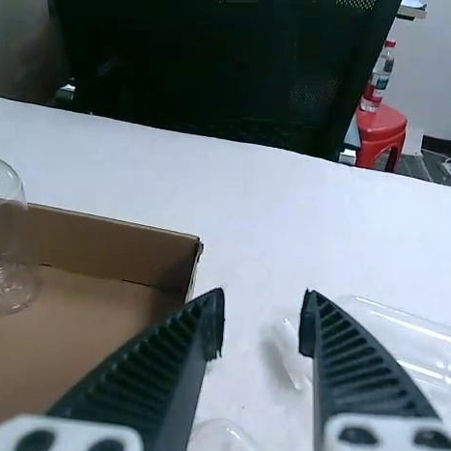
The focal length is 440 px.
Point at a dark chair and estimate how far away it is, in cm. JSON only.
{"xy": [222, 68], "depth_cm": 56.3}
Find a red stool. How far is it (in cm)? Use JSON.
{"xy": [382, 130], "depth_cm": 110.9}
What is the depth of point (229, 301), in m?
0.304
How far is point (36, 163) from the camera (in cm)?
40.5
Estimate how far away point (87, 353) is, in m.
0.261
